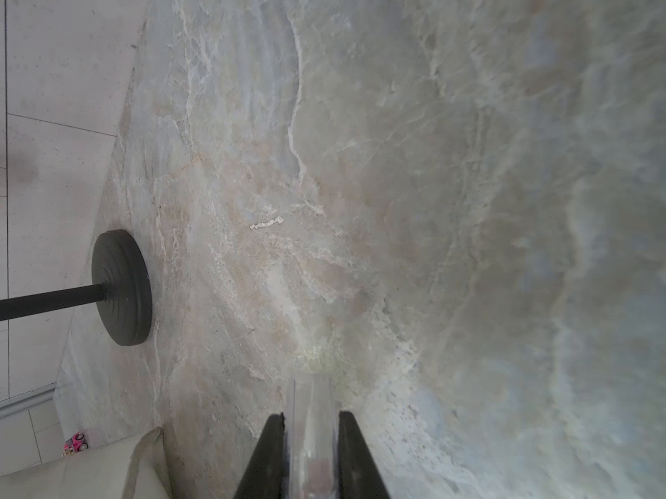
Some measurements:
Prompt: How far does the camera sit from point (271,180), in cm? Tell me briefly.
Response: In camera coordinates, point (271,180) has a depth of 16 cm.

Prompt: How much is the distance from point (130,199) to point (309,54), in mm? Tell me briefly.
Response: The straight-line distance between point (130,199) and point (309,54) is 244 mm.

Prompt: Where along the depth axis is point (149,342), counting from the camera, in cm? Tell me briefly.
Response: The estimated depth of point (149,342) from the camera is 29 cm.

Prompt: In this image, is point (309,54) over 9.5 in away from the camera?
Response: no

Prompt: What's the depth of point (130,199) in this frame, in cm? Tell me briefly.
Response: In camera coordinates, point (130,199) has a depth of 28 cm.

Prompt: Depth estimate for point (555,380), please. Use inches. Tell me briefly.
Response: The camera is separated from point (555,380) by 4 in.

